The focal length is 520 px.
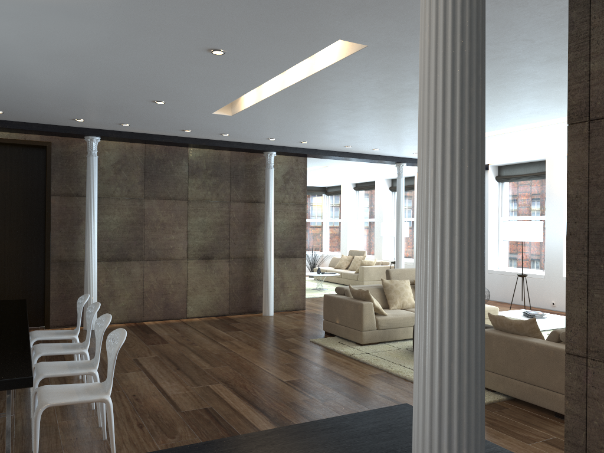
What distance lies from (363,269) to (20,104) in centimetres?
901

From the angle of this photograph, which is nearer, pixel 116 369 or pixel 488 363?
pixel 488 363

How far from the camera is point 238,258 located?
366 inches

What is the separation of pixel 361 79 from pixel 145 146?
4.65 m

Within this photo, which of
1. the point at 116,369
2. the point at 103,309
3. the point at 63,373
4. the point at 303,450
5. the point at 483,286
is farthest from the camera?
the point at 103,309

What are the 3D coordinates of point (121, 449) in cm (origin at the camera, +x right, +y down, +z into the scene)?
(-126, 156, 365)

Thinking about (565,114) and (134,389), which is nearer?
(134,389)

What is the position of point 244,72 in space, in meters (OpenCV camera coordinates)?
(-0.53, -1.43, 4.86)

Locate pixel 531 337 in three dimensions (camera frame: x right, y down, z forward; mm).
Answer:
(2102, 1012, 4786)

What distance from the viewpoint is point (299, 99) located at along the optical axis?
5842mm

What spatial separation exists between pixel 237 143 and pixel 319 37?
5021 mm

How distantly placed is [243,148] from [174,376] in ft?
14.7

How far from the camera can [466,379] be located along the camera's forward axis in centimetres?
124

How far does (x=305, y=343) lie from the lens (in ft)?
23.2

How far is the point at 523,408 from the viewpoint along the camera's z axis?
4584 mm

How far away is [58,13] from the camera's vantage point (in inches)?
139

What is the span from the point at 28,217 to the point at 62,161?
99 cm

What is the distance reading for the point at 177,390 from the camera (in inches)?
197

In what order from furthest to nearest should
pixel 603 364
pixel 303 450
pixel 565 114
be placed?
pixel 565 114 → pixel 603 364 → pixel 303 450

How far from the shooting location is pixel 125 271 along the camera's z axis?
27.4ft

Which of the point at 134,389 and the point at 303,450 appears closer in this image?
the point at 303,450

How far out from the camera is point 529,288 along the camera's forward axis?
35.0ft

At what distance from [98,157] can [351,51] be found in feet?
16.6
